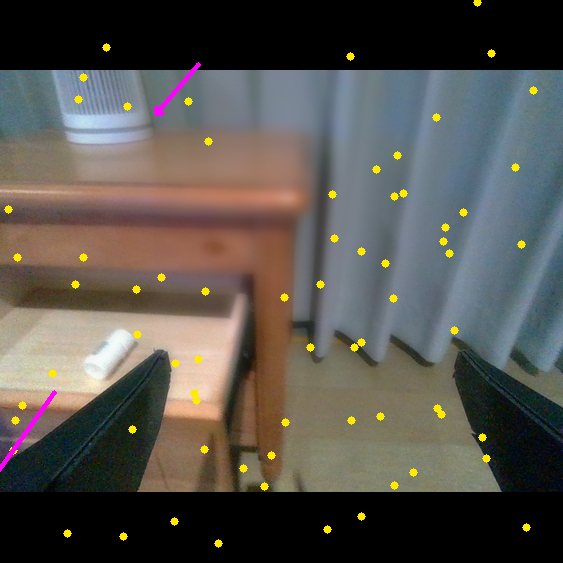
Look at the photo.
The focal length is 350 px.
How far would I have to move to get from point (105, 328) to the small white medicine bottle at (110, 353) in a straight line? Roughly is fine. They're about 8 cm apart.
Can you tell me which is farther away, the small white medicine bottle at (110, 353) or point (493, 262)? My answer is point (493, 262).
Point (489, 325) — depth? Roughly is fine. The depth is 78 cm.
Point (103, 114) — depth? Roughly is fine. It's about 53 cm away.
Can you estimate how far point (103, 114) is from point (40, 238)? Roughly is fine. Best guess: 28 cm.
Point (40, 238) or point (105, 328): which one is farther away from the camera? Point (105, 328) is further away.
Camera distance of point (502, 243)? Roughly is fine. Point (502, 243) sits about 71 cm away.
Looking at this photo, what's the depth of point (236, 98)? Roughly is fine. About 63 cm.
